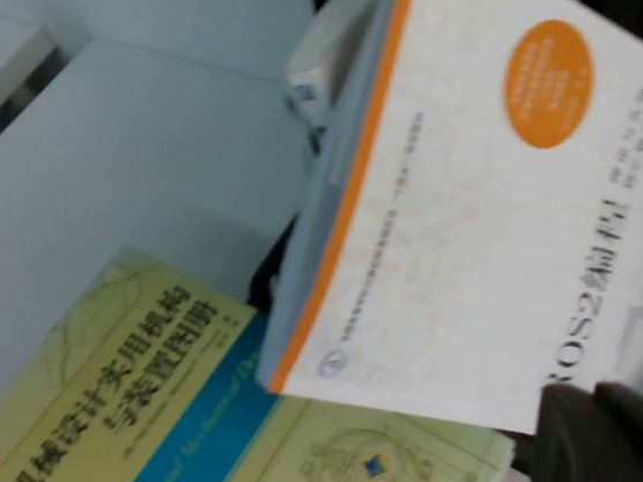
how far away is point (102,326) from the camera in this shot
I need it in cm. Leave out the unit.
41.8
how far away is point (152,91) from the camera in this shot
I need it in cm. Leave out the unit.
72.2
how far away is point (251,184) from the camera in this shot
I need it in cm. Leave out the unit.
62.0
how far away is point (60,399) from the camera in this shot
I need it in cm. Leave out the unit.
39.8
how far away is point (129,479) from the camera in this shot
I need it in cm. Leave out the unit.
36.1
